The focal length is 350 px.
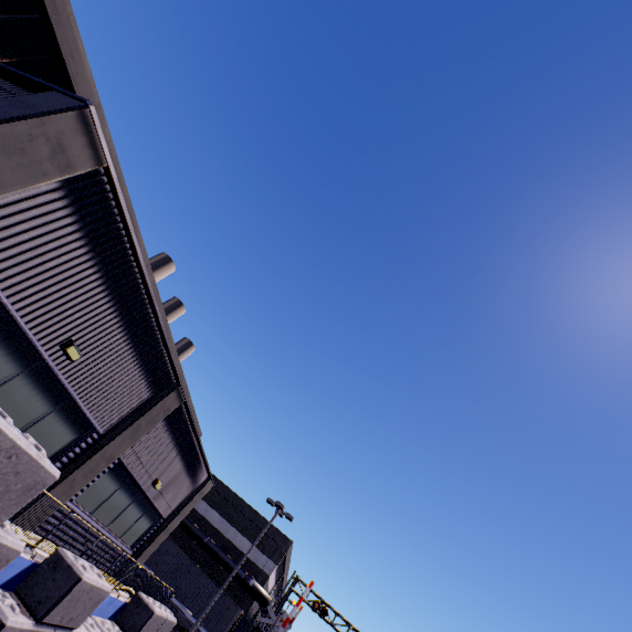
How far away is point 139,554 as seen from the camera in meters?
14.7

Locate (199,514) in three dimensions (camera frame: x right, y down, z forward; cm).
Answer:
(-1191, 2012, 3532)

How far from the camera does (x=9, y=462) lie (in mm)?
4806

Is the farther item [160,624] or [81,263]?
[160,624]

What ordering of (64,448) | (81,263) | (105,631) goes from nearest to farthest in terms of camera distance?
(81,263) < (64,448) < (105,631)

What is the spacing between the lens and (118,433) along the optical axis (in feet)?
33.4

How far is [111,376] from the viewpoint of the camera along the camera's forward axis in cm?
920

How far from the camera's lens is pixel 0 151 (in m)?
5.28

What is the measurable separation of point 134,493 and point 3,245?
10.3 metres

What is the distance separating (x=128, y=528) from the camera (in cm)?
1358

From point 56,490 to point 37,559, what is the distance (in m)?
1.74

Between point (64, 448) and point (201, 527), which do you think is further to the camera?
point (201, 527)

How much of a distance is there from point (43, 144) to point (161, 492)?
13.1 m

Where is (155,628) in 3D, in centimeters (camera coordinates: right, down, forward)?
(-598, 1154, 1280)

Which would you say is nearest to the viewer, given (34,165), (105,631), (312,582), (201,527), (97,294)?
(34,165)

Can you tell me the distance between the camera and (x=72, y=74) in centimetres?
1179

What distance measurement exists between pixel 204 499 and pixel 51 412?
3313 centimetres

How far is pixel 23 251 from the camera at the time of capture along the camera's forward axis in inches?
247

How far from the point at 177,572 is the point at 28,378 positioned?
28700 mm

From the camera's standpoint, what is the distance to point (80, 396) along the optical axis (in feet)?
28.5

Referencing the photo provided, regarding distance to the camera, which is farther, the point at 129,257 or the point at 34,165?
the point at 129,257

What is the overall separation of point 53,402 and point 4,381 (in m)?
1.35

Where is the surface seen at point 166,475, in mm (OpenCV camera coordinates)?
(-5952, 6329, 13841)
